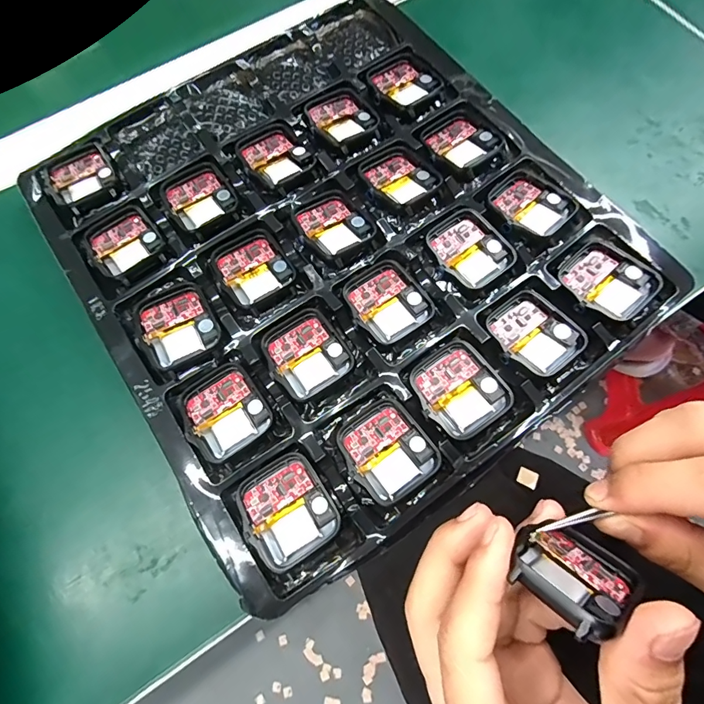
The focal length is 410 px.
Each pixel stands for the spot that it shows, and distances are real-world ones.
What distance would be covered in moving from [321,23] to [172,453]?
29.6 centimetres

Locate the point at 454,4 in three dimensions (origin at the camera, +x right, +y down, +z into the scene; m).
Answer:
(0.077, -0.263, 0.306)

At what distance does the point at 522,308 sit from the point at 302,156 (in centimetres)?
15.2

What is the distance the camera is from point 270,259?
8.80 inches

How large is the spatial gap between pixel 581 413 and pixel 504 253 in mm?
878

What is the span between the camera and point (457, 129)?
0.248 m

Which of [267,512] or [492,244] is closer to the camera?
[267,512]

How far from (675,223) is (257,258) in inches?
10.08

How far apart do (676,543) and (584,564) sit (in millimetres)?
36

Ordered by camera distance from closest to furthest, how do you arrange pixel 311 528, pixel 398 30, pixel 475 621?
pixel 475 621 → pixel 311 528 → pixel 398 30

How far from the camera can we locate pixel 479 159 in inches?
9.39

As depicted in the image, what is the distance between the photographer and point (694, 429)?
0.150 metres

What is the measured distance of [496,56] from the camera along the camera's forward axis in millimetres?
294

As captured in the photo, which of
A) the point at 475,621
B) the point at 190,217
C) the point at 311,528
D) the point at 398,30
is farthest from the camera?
the point at 398,30

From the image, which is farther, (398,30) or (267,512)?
(398,30)

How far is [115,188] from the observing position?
0.768 feet

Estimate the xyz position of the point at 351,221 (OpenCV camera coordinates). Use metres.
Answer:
(0.000, -0.073, 0.227)

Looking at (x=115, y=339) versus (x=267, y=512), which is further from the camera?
(x=115, y=339)

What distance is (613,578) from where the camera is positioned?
0.505 ft

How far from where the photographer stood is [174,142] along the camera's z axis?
0.824 ft

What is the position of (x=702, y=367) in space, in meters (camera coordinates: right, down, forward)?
(0.841, 0.036, 1.010)

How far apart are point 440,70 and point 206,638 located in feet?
1.125

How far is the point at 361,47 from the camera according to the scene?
0.885 ft
